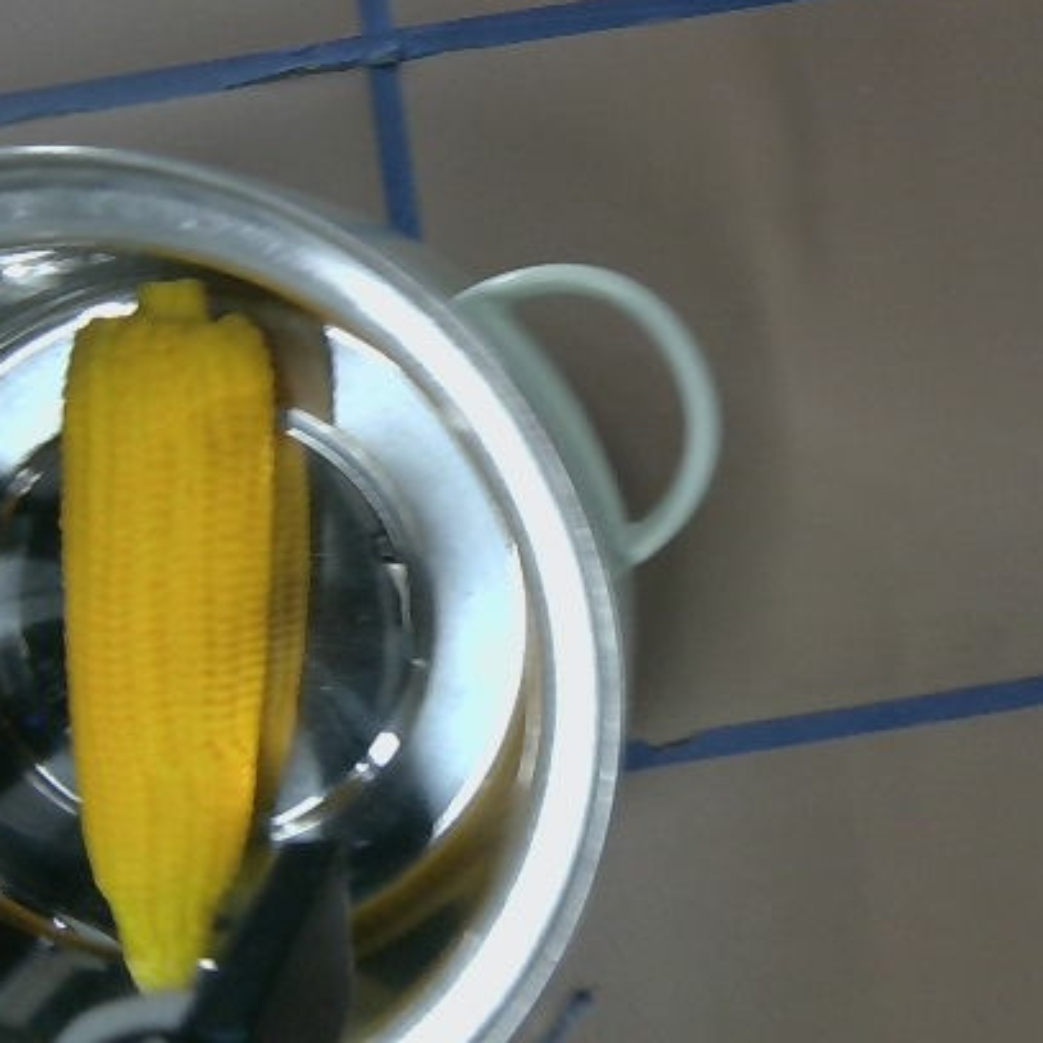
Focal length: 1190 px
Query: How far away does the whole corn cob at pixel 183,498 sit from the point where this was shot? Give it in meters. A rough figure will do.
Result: 0.29 meters
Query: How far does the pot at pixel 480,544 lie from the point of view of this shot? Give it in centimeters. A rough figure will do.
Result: 33 centimeters
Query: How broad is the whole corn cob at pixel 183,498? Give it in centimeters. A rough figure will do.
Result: 6 centimeters
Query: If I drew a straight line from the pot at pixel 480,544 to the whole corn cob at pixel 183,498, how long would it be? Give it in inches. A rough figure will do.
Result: 3 inches
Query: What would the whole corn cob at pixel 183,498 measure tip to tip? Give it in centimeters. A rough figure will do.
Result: 18 centimeters
